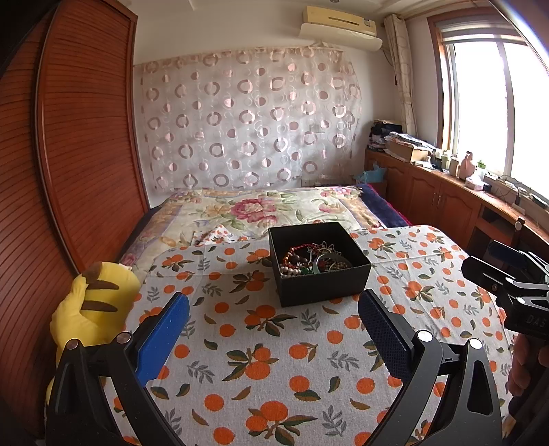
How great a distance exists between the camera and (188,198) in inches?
51.72

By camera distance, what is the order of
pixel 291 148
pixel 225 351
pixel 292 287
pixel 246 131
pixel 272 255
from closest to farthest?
pixel 225 351
pixel 292 287
pixel 272 255
pixel 246 131
pixel 291 148

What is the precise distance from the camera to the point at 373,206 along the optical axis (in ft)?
4.050

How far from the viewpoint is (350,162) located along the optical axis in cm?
212.0

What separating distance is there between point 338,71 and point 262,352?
2387mm

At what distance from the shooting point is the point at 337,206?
1.229 meters

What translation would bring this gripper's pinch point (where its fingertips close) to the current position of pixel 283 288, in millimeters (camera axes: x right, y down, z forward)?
(12, 35, 128)

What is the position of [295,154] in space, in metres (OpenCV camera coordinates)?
(0.221, -0.814, 2.068)

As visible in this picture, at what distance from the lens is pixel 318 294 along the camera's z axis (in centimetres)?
27.6

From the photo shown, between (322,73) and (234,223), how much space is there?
5.859 ft

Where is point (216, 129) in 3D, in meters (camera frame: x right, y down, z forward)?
(-0.563, -1.014, 1.838)

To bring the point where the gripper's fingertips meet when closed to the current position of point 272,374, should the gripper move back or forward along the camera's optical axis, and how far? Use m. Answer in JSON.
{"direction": "forward", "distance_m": 0.064}

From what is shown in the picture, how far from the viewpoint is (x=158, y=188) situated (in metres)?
2.020

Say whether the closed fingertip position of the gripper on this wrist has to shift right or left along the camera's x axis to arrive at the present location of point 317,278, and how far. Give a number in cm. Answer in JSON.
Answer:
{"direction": "right", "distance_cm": 5.5}

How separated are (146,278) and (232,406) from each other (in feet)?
0.901

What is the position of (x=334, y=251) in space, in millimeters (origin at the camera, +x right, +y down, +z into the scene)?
(104, 31, 352)

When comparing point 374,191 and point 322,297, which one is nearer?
point 322,297

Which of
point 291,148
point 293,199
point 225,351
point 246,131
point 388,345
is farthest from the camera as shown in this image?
point 291,148

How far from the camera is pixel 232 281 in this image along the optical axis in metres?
0.331

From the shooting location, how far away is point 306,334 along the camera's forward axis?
0.789ft

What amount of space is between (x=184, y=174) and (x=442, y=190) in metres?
2.336

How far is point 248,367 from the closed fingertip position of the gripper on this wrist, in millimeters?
141

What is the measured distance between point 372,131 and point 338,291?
7.591 ft

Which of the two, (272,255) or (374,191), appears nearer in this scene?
(272,255)

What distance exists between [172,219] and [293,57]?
188.0 centimetres

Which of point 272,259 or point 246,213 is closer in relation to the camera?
point 272,259

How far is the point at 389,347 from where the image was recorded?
69mm
